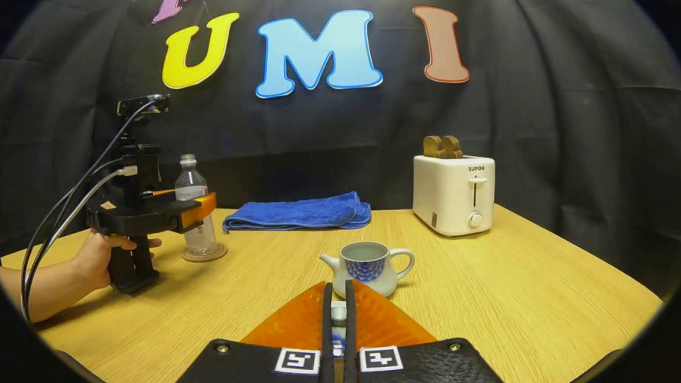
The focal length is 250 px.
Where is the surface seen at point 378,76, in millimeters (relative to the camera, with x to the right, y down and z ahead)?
(105, -353, 598)

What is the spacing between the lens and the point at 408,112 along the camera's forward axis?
618 mm

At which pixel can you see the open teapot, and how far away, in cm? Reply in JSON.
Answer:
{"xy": [368, 266], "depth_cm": 25.9}

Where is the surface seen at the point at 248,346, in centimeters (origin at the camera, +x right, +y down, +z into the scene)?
(-3.3, 6.6, 7.0)

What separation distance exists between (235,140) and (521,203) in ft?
2.903

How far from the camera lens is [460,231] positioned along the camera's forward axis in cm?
43.3

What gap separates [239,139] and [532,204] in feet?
2.945

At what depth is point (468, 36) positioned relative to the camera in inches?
21.70

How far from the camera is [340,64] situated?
596 millimetres

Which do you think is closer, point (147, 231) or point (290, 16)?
point (147, 231)

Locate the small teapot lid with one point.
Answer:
(338, 314)

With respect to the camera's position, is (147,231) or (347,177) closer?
(147,231)

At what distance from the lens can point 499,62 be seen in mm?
560

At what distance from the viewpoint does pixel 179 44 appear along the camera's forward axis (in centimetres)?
58.7

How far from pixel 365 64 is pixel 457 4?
0.458 metres

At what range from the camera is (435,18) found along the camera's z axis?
1.787 feet

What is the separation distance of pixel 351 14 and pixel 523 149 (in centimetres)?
69.0

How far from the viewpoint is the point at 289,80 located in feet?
2.009

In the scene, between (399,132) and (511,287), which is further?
(399,132)
